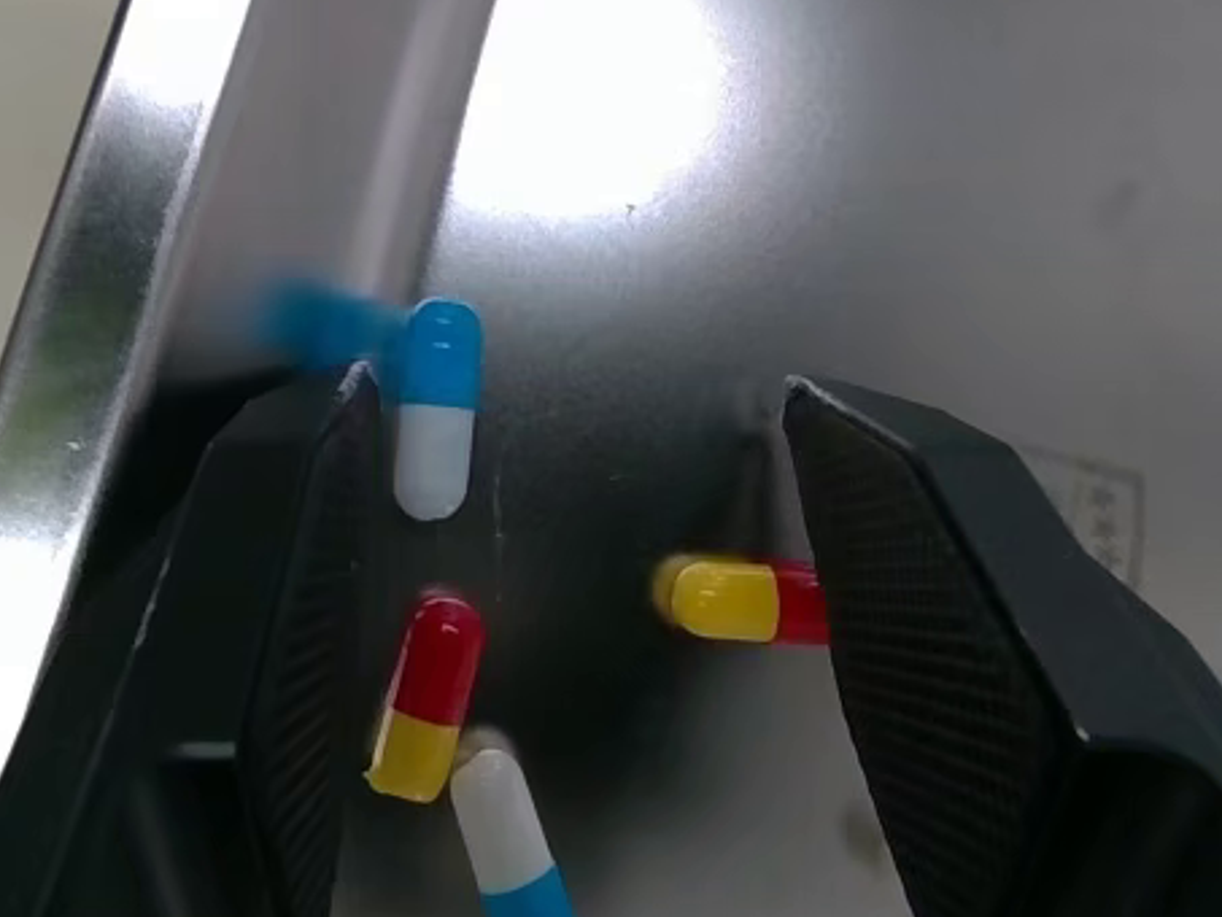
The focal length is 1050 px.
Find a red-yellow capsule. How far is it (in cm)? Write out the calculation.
Position in the image: (419, 694)
Edge pixels: (399, 796), (458, 594)
Span in pixels = √((458 − 399)² + (796 − 594)²) = 210 px
True span ≈ 1.9 cm
Depth = focal length × true span ÷ span in pixels = 1050 × 1.9 ÷ 210 = 9.5 cm
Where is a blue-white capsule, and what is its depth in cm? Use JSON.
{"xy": [430, 403], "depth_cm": 10.1}
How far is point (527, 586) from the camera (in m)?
0.107
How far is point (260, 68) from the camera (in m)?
0.085
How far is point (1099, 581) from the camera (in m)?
0.065
